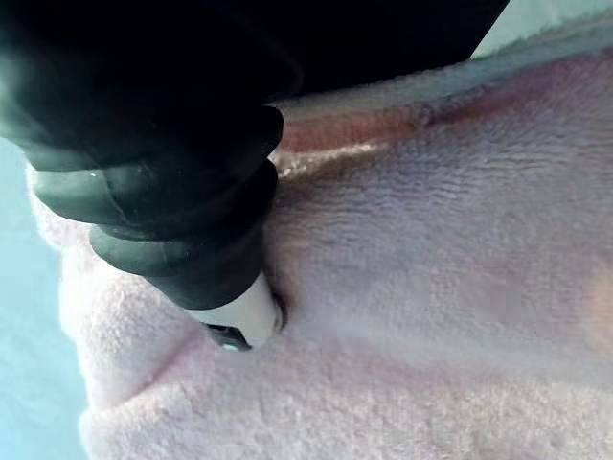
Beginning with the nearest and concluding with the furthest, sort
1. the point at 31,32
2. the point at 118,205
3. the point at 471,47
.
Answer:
the point at 31,32 → the point at 118,205 → the point at 471,47

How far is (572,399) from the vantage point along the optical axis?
0.10 metres

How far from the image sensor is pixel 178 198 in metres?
0.06

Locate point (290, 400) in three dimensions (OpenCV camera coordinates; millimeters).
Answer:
(-3, 56, 104)

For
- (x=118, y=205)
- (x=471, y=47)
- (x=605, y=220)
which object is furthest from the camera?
(x=471, y=47)

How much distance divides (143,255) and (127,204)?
0.037ft

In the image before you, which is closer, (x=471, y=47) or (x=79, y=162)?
(x=79, y=162)

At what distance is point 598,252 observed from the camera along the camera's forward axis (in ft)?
0.29

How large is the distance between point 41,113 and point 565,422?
0.17 meters

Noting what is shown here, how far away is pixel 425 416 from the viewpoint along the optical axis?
104mm

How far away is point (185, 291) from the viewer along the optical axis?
0.07 m

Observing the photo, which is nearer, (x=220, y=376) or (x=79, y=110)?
(x=79, y=110)

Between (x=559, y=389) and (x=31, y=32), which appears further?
(x=559, y=389)

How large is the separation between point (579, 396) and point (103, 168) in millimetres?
160

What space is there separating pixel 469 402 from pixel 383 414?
3.1 cm

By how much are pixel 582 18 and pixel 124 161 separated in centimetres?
15.4

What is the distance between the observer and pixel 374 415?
10.4 cm

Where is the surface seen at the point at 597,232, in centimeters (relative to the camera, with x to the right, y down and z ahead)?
(8.9, -0.4, 8.5)

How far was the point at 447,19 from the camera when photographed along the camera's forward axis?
10.2 cm

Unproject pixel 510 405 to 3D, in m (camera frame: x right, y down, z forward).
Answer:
(0.077, 0.058, 0.104)

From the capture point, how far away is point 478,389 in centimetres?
10.2

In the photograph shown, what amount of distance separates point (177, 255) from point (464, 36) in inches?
4.81

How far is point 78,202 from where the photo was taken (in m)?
0.06
